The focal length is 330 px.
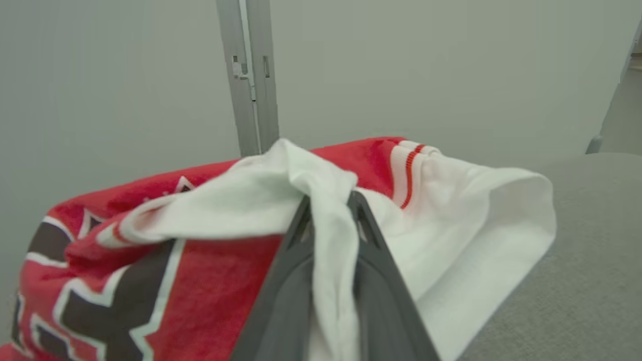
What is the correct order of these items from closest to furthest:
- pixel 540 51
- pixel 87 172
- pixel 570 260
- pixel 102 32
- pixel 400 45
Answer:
pixel 570 260
pixel 102 32
pixel 87 172
pixel 400 45
pixel 540 51

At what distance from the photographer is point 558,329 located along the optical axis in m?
0.22

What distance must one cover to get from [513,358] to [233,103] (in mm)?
508

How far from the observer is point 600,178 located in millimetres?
437

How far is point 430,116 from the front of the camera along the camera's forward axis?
702 millimetres

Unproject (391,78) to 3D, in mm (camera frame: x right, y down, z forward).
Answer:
(138, -201, 629)

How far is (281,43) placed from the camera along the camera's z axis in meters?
0.53

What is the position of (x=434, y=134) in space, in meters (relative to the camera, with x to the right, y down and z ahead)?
(0.258, -0.105, 0.728)

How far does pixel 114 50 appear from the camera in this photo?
45.9cm

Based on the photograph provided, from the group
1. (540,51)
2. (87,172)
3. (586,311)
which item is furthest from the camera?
(540,51)

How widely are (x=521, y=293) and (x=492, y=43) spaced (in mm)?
605

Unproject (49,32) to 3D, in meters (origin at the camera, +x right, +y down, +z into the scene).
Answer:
(-0.366, -0.200, 0.422)

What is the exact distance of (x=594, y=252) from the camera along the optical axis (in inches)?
11.63

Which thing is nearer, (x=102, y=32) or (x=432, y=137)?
(x=102, y=32)

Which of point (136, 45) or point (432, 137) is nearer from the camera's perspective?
point (136, 45)

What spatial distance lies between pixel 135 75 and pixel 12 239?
35.2 centimetres

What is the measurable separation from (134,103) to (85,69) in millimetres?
76

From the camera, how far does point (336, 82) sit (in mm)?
595

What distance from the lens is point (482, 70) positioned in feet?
2.28

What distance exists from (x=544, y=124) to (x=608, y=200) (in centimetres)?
52.8

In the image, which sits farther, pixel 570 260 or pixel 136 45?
pixel 136 45

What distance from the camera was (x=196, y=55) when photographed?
1.638 feet

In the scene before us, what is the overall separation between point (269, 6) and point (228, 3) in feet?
0.20
